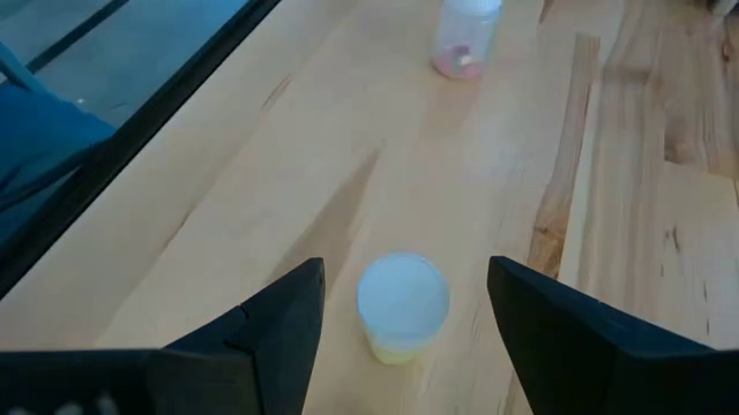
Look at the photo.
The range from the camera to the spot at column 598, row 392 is 6.2 centimeters.
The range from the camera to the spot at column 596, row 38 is 25.9 centimeters.
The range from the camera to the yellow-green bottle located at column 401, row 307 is 10.6 centimeters.
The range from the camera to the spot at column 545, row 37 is 26.0 centimeters.
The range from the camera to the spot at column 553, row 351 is 7.4 centimeters.
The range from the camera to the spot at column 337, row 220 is 18.6 centimeters.
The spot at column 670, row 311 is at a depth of 16.5 centimeters.
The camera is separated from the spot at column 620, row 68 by 24.4 centimeters.
